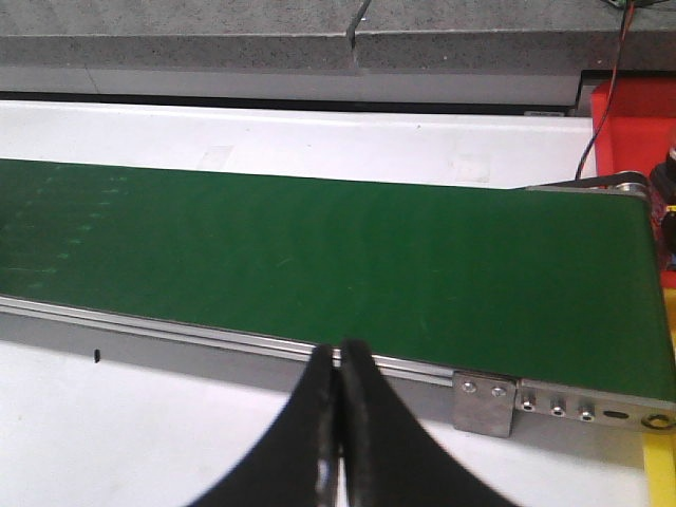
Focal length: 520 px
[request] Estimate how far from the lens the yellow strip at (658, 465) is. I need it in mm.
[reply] 281 mm
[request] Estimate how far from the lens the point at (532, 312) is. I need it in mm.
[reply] 302 mm
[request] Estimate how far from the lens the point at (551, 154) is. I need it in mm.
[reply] 495 mm
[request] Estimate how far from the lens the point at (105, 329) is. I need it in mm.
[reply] 372 mm
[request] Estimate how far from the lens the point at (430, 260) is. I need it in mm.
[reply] 340 mm
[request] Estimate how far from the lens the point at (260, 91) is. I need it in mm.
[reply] 620 mm
